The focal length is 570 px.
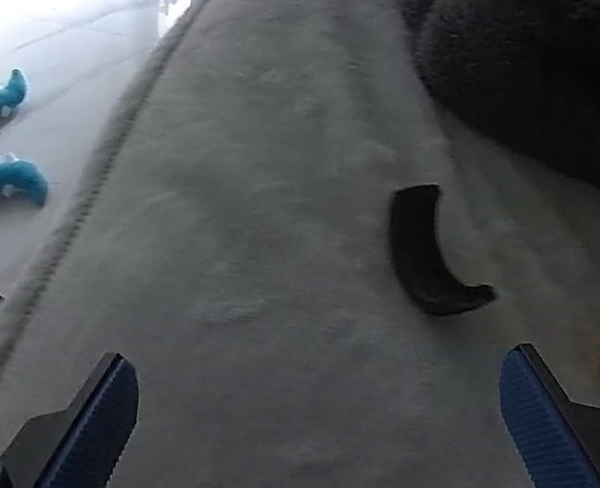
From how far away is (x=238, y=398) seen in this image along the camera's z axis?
16.5cm

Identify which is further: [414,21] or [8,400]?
[414,21]

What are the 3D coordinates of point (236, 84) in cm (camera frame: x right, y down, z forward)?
(-3.1, -7.6, 26.6)

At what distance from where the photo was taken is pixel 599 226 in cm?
26.3

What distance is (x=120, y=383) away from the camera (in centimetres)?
10.7

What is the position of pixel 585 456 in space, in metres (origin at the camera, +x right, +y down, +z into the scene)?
(0.044, 0.034, 0.077)

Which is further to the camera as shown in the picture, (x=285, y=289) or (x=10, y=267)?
(x=10, y=267)

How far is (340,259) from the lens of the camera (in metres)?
0.206

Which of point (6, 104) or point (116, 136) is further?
point (6, 104)

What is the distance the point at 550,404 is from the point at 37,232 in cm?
73.9

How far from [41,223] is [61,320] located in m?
0.610

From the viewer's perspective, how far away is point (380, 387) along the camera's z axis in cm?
17.6

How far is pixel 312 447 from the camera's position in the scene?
158 mm

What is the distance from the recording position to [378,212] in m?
0.224

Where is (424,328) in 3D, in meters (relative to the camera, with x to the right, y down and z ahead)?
(0.043, 0.030, 0.195)

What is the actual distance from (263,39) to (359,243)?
5.78 inches

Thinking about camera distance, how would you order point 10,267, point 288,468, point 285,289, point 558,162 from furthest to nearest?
point 10,267 → point 558,162 → point 285,289 → point 288,468

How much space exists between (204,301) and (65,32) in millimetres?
1009

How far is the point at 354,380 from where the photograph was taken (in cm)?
17.6

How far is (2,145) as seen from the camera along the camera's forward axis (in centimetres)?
79.3

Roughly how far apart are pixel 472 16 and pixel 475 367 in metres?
0.158

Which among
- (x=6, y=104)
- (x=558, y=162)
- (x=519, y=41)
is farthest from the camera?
(x=6, y=104)

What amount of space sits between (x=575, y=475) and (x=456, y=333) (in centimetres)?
12.1
